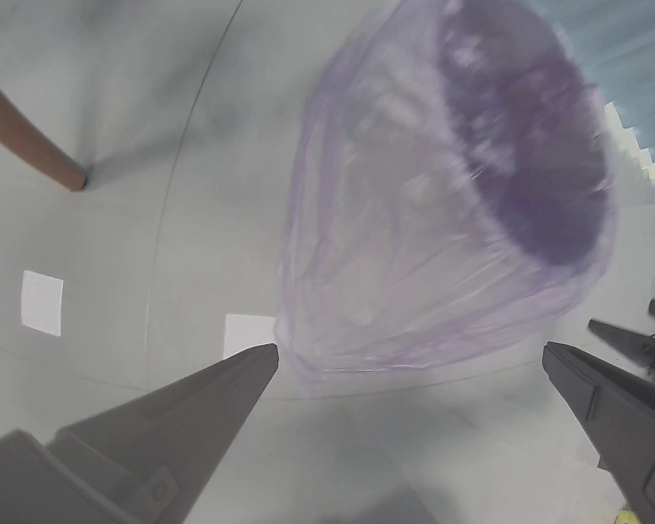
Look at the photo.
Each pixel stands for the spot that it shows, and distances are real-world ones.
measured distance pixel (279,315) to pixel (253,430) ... 15 cm.
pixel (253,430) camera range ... 33 cm.
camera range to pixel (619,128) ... 59 cm.
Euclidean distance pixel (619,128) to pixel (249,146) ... 120 cm.
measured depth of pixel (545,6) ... 33 cm.
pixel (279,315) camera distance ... 34 cm.
